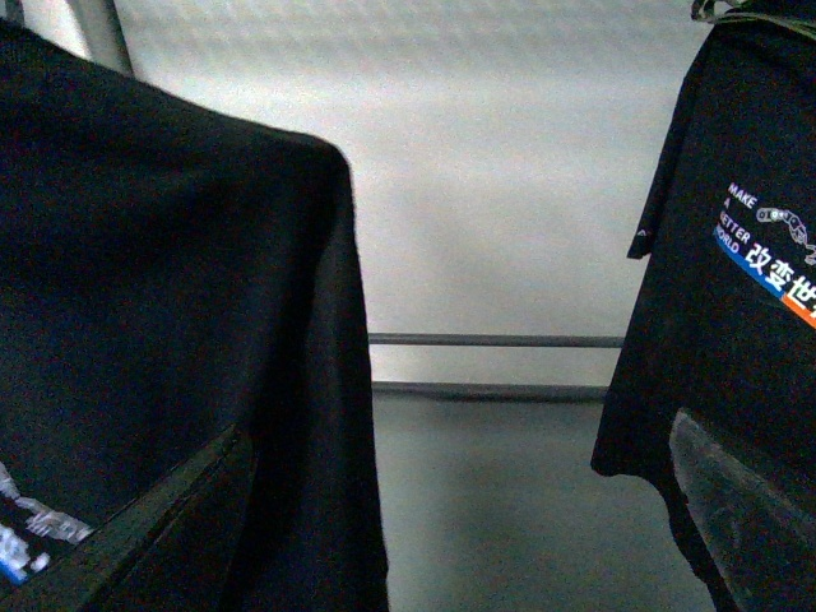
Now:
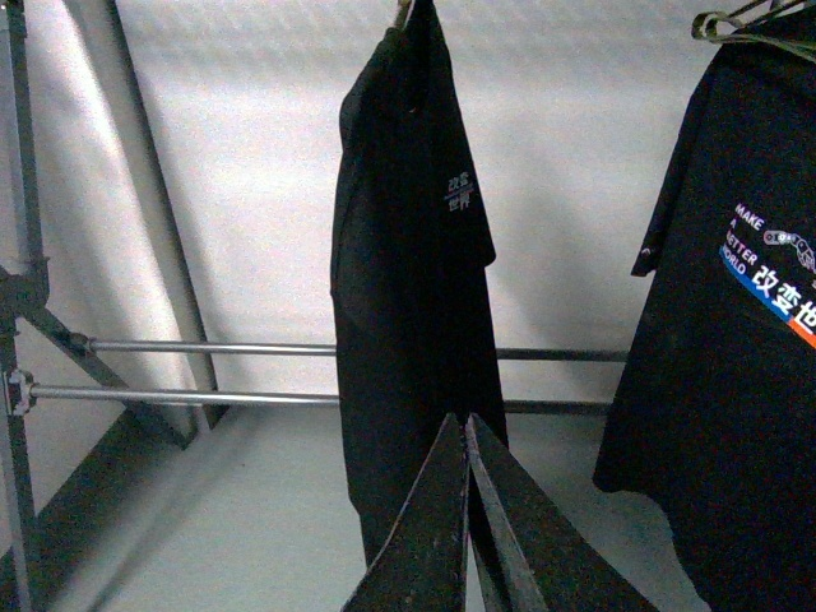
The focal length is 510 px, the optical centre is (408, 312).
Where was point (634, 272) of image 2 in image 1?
[630, 255]
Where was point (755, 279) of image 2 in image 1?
[748, 257]
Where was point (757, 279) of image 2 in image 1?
[751, 257]
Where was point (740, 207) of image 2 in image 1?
[733, 186]
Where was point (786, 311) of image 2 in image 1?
[778, 287]
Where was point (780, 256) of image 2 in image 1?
[773, 233]
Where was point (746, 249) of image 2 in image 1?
[739, 228]
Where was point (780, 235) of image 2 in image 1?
[773, 212]
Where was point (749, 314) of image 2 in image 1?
[743, 292]
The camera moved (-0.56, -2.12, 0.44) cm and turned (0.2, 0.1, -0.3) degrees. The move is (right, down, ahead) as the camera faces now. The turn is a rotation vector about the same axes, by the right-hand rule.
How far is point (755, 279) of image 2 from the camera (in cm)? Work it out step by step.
Same point in image 1: (748, 257)
Lens distortion: small
With the camera's turn undone = (748, 257) rotated by (-0.2, -0.1, 0.3) degrees = (747, 261)
Shift in y = 261 − 279 = -18 px
Pixels from centre = 261 − 312 = -51 px
Depth = (focal length × move down − pixels from centre × move ahead) ÷ shift = (510 × (-2.12) − (-51) × 0.44) ÷ (-18) = (-1081.2 − (-22.44)) ÷ (-18) = -1058.76 ÷ (-18) = 58.8 cm
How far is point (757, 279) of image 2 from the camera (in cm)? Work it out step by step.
Same point in image 1: (751, 257)
Lens distortion: small
With the camera's turn undone = (751, 257) rotated by (-0.2, -0.1, 0.3) degrees = (750, 261)
Shift in y = 261 − 279 = -18 px
Pixels from centre = 261 − 312 = -51 px
Depth = (focal length × move down − pixels from centre × move ahead) ÷ shift = (510 × (-2.12) − (-51) × 0.44) ÷ (-18) = (-1081.2 − (-22.44)) ÷ (-18) = -1058.76 ÷ (-18) = 58.8 cm
